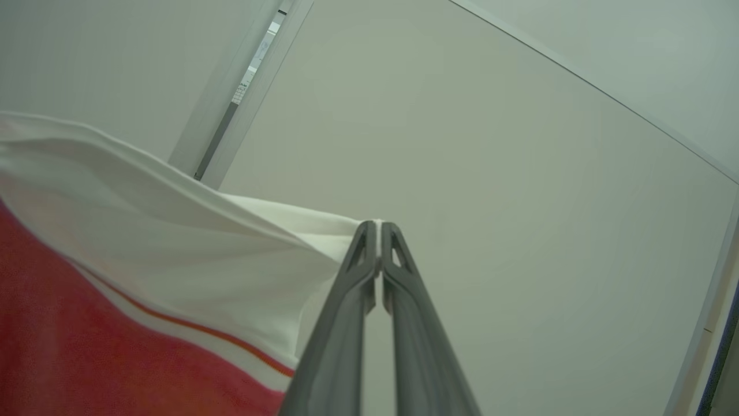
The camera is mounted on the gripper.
How far away from the viewer does the spot at pixel (334, 205) sit? (Unit: mm)
505
What is the depth value of the spot at pixel (529, 334)? (Unit: mm)
548
How far away does the spot at pixel (569, 234) sit from the point where this was shot? (Unit: mm)
575
Depth reading at the spot at pixel (548, 289)? (Unit: mm)
560
Report the point-to-point distance between the spot at pixel (630, 147) and the spot at pixel (548, 289). (Unit: mm)
371
dist the spot at pixel (573, 353) to the spot at pixel (586, 91)? (Unit: mm)
550
Depth estimate for the spot at pixel (630, 147), please. (Unit: mm)
609
